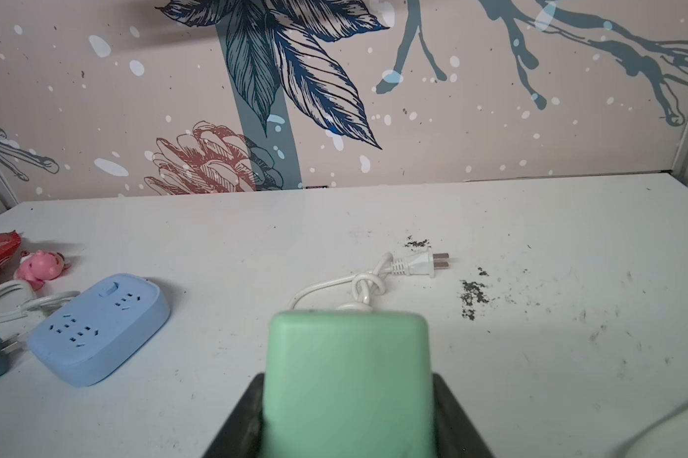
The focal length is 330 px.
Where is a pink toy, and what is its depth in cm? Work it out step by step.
Pixel: (41, 265)
Edges: (20, 262), (58, 275)
Apparent size = sqrt((58 - 20)^2 + (275 - 262)^2) = 40 px
Real size ≈ 4.9 cm
Depth = focal length * real size / apparent size = 330 * 4.9 / 40 = 40.4 cm
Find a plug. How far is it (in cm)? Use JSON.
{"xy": [420, 263], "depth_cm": 33.5}
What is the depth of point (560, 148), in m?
0.492
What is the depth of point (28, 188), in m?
0.675
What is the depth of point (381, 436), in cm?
7.3
